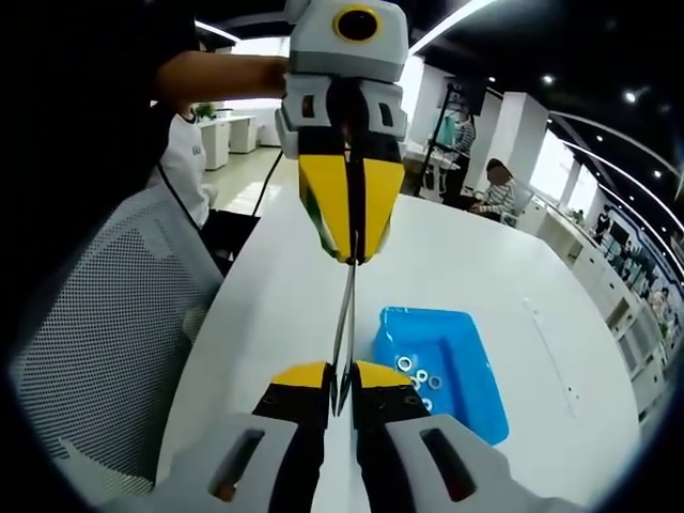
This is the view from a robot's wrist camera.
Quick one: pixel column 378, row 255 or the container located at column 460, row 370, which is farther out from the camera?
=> pixel column 378, row 255
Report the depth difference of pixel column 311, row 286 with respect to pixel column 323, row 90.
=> roughly 20.3 cm
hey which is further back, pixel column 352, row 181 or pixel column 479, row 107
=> pixel column 479, row 107
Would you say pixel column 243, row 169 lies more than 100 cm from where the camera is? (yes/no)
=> yes
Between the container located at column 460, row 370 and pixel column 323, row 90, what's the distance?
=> roughly 30.8 cm
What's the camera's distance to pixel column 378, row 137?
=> roughly 10.4 cm
